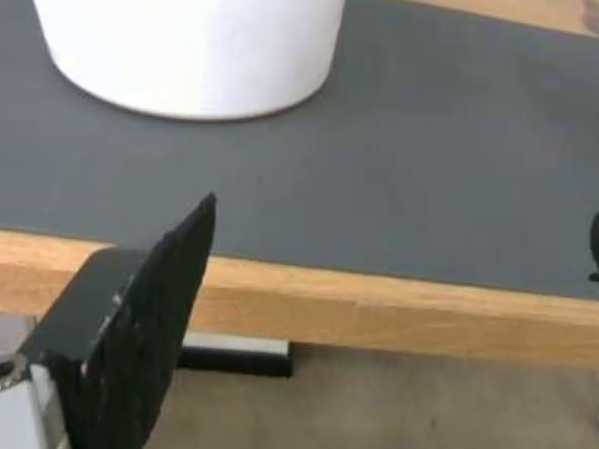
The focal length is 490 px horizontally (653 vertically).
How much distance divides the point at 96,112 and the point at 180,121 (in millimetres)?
47

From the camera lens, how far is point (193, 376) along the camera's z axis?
115.7 cm

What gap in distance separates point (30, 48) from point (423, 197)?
26.9cm

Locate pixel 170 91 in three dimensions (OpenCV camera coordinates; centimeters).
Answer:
(-7.1, -5.6, 28.8)

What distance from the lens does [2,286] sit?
8.82 inches

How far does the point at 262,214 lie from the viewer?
25.3cm

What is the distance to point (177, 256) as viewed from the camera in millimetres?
112

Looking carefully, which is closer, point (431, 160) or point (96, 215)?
point (96, 215)

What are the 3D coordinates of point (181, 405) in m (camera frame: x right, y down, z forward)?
(-0.253, 0.296, 1.110)

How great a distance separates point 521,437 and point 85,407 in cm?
120.2

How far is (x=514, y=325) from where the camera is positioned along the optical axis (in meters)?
0.227

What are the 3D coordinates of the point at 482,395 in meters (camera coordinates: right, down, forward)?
(0.450, 0.315, 1.159)

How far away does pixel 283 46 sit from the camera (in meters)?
0.297

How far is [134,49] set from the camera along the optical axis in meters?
0.275

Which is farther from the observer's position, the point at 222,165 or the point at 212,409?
the point at 212,409

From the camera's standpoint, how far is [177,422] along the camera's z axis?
3.545 feet

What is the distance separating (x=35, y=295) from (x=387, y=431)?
96.8 centimetres

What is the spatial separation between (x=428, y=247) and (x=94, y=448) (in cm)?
19.3

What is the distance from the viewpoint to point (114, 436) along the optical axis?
0.289 ft

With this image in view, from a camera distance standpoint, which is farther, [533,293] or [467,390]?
[467,390]

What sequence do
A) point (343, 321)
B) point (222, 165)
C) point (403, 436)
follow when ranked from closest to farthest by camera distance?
point (343, 321) < point (222, 165) < point (403, 436)

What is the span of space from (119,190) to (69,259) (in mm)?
41

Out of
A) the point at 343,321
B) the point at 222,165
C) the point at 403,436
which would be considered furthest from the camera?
the point at 403,436
